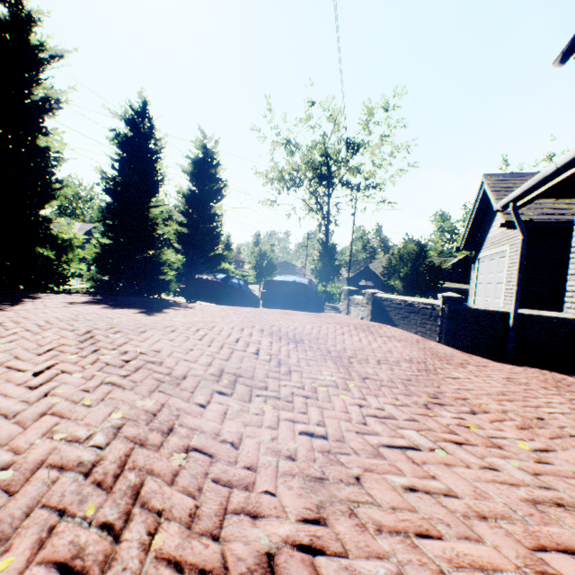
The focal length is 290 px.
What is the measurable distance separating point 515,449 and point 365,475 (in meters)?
1.55

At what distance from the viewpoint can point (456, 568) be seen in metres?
1.40

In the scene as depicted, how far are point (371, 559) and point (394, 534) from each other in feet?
0.75

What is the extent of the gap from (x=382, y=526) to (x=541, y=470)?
1615mm

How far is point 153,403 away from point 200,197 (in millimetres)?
18481

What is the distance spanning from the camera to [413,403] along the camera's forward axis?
3.25 m

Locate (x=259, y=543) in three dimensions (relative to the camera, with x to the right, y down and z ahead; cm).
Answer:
(-14, 127, 143)

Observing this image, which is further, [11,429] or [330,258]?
[330,258]

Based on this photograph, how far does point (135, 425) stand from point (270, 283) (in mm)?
8438

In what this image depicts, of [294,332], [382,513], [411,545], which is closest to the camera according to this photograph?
[411,545]

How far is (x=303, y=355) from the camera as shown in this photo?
4465 mm

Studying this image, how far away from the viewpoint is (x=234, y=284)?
44.3 ft

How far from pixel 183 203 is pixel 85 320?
16.3m

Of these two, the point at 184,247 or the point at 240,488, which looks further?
the point at 184,247

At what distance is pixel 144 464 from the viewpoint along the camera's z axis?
72.9 inches

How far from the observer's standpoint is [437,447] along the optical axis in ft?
7.95

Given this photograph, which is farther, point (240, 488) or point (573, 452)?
point (573, 452)

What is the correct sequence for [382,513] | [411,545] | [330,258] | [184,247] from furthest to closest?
[330,258]
[184,247]
[382,513]
[411,545]

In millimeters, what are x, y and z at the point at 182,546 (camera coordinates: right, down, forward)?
(-498, 1233, 1367)

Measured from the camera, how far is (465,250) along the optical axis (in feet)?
43.6

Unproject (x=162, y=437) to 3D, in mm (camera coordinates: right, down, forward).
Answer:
(-936, 1117, 2146)

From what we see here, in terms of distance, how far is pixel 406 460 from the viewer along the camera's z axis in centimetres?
221

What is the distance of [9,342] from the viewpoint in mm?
3633
